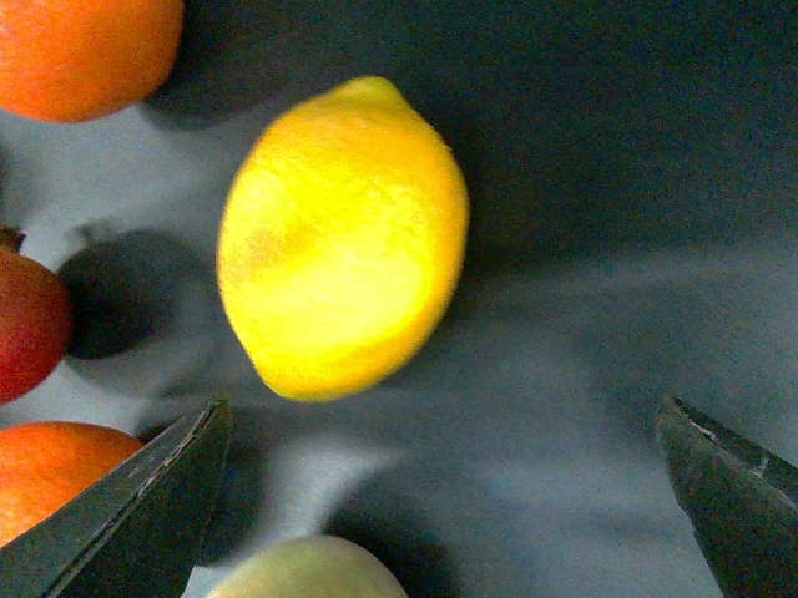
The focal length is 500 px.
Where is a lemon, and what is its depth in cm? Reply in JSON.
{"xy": [343, 237], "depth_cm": 11.3}
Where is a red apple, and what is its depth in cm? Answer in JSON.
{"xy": [25, 318], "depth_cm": 18.8}
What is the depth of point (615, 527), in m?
0.140
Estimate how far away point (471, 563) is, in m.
0.159
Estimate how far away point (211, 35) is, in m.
0.202
